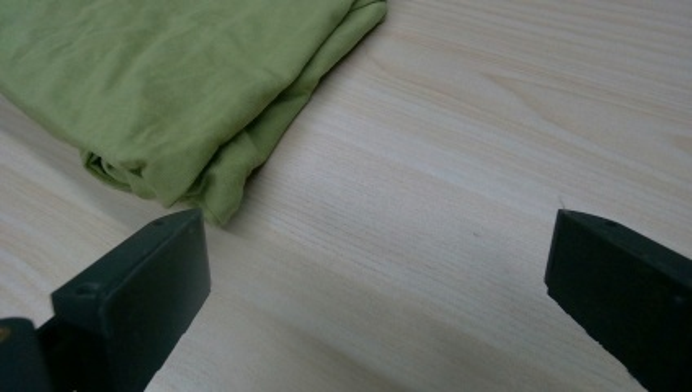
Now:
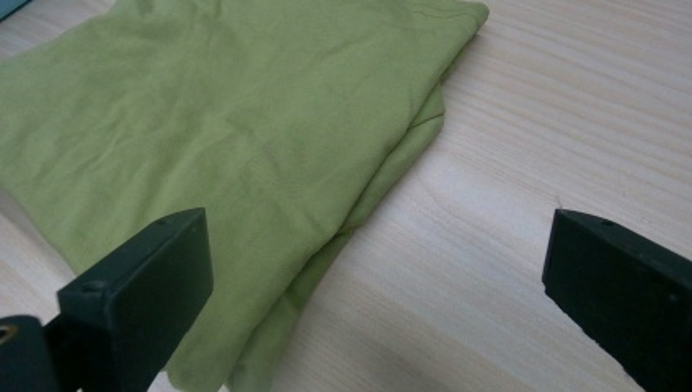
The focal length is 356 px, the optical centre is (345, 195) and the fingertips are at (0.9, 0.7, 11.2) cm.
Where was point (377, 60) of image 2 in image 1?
out of view
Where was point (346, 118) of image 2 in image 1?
[297, 4]
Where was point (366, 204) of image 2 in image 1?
[320, 65]
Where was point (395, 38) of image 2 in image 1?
out of view
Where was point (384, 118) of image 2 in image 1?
out of view
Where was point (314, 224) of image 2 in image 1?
[272, 75]
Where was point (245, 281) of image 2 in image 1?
[211, 107]
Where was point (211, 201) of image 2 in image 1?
[178, 67]
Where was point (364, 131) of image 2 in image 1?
[313, 8]
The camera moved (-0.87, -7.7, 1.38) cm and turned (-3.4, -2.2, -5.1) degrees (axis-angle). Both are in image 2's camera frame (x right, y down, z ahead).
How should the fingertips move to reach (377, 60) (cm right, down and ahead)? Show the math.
Same point in image 1: out of view, so can't triangulate
Depth by eye ≈ 18.1 cm
Right of the camera = (x − centre x) × depth / focal length = (377 − 345) × 18.1 / 356 = 1.6 cm
Down from the camera = (y − centre y) × depth / focal length = (60 − 195) × 18.1 / 356 = -6.9 cm
From the fingertips = (right, down, depth) − fingertips = (1.6, -6.9, 18.1) − (0.9, 0.7, 11.2) = (0.7, -7.6, 6.9) cm
Between the fingers? no
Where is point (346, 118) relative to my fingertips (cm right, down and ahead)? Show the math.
Same point in image 1: (297, 4)
Lens distortion: small
Corrected for the turn = (297, 4) rotated by (3.4, 2.2, 5.1) degrees = (328, -26)
Disparity in y = -26 − 118 = -144 px
Pixels from centre = -26 − 195 = -221 px
Depth = (focal length × move down − pixels from centre × move ahead) / disparity = (356 × (-7.7) − (-221) × 1.38) / (-144) = (-2741.2 − (-304.98)) / (-144) = -2436.22 / (-144) = 16.9 cm
Right of the camera = (x − centre x) × depth / focal length = (346 − 345) × 16.9 / 356 = 0.0 cm
Down from the camera = (y − centre y) × depth / focal length = (118 − 195) × 16.9 / 356 = -3.7 cm
From the fingertips = (right, down, depth) − fingertips = (0.0, -3.7, 16.9) − (0.9, 0.7, 11.2) = (-0.9, -4.4, 5.7) cm
Between the fingers? no
